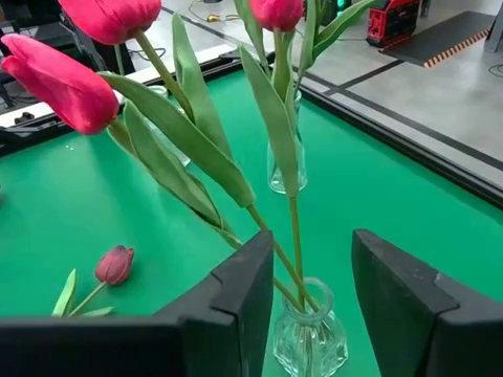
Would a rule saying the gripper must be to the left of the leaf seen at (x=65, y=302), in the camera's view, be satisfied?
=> No
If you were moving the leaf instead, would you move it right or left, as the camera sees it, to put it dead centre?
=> Right
